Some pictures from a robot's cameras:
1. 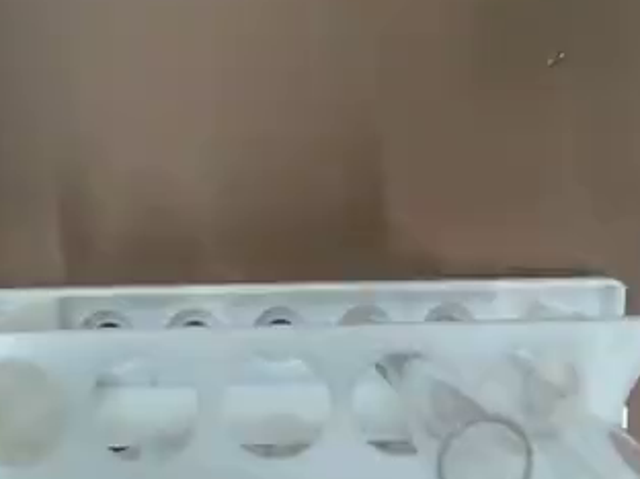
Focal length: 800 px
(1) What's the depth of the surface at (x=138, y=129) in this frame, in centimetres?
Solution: 25.4
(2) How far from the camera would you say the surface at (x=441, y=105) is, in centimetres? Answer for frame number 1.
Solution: 25.8
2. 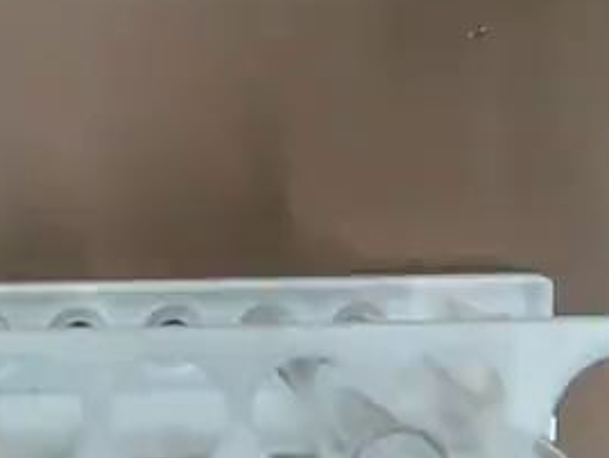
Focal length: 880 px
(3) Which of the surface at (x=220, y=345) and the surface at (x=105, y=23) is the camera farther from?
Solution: surface at (x=105, y=23)
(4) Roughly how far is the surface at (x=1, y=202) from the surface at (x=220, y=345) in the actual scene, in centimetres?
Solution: 11.3
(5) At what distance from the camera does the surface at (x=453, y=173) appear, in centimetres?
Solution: 26.6
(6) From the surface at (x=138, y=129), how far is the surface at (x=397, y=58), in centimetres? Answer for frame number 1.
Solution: 8.3
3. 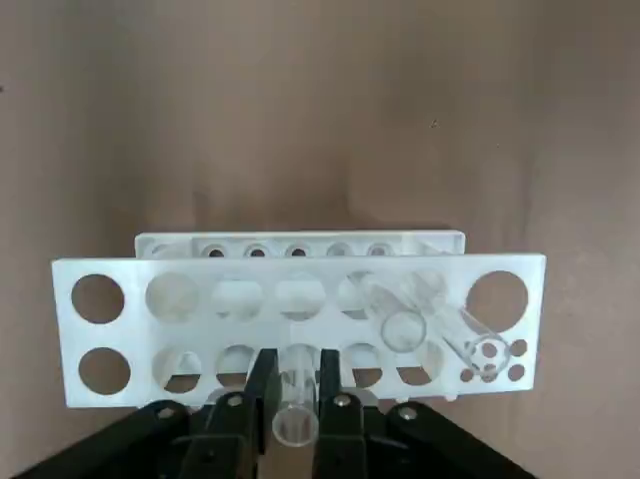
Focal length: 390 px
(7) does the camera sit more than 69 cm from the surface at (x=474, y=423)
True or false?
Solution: False
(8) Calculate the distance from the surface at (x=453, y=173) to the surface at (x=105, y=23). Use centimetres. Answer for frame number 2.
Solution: 10.9
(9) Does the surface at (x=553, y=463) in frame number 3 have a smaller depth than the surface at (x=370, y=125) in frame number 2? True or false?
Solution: False
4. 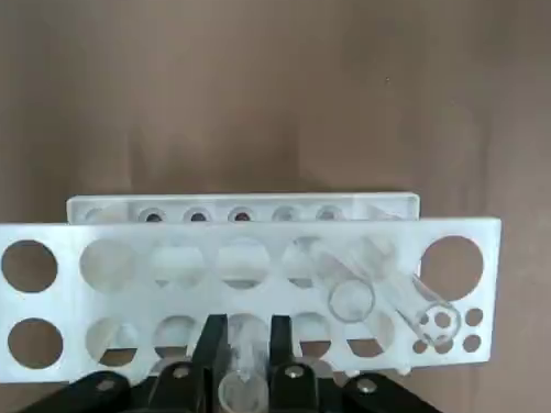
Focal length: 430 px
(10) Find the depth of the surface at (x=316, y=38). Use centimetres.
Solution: 25.6
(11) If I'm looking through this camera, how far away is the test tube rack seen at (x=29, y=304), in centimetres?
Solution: 17.4
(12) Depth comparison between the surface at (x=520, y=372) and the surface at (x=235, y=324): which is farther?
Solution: surface at (x=520, y=372)
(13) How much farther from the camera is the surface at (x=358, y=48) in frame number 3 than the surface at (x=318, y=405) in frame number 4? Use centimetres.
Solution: 14.7
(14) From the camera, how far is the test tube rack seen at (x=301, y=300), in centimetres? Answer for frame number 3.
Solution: 18.0
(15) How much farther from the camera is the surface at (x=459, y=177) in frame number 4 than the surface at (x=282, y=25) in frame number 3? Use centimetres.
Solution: 3.9
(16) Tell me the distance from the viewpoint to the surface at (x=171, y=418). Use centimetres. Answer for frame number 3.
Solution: 10.2
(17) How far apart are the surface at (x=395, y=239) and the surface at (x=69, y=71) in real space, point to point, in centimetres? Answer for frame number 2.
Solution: 10.5
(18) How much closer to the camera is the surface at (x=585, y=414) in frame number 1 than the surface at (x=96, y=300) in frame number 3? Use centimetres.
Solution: 8.9
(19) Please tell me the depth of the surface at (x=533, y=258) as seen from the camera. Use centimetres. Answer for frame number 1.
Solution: 26.1
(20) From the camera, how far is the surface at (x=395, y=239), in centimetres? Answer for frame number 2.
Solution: 26.5
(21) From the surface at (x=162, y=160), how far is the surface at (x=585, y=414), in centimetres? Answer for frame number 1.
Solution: 15.1
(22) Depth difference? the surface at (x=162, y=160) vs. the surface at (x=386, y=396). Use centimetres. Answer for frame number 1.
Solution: 8.4
